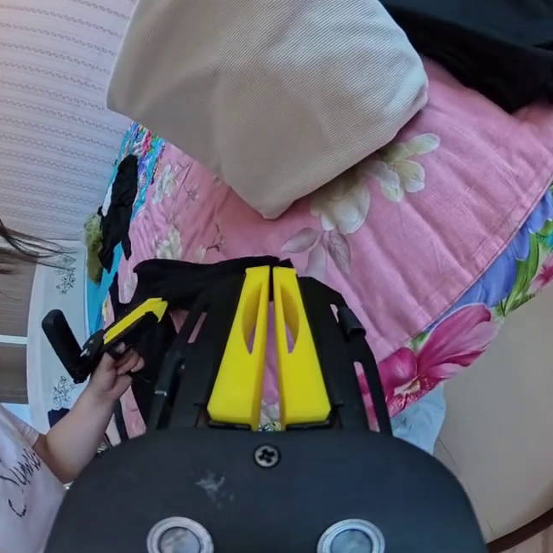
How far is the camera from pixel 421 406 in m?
0.51

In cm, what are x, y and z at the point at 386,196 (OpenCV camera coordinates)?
(13.1, -9.3, 25.8)

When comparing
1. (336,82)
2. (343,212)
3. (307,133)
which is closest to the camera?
(336,82)

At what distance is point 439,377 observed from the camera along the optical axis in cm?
26.3

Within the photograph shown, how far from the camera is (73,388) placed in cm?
117.0

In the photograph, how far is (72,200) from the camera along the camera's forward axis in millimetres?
1657

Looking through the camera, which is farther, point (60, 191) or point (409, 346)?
point (60, 191)

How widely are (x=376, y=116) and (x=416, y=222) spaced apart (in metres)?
0.12

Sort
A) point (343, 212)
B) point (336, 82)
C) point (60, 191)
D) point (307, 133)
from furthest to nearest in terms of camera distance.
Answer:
point (60, 191) > point (343, 212) > point (307, 133) > point (336, 82)

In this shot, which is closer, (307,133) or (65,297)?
(307,133)

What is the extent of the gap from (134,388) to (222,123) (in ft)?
2.79

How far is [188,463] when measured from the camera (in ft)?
0.14

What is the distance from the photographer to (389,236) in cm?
25.7

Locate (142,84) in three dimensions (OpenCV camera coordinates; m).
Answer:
(-0.155, -0.222, 0.198)

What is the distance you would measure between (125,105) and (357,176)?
32.0 cm

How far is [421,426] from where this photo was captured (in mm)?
471

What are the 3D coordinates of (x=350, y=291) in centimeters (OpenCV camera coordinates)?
(9.1, 1.8, 28.8)

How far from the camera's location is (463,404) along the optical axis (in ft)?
1.96

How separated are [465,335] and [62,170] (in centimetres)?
255.7

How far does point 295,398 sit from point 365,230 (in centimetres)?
25.3

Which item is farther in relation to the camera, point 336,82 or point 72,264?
point 72,264

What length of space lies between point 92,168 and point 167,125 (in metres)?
2.09

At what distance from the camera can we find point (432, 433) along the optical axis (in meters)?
0.48
